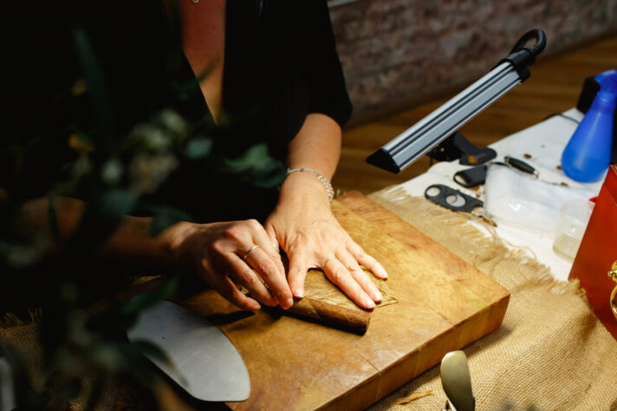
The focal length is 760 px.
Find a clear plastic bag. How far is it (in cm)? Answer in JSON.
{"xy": [526, 199], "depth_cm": 124.0}
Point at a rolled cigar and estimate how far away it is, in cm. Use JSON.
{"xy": [328, 315], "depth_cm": 93.6}
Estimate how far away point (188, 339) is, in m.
0.903
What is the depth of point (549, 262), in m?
1.169
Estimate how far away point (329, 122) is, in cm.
132.7
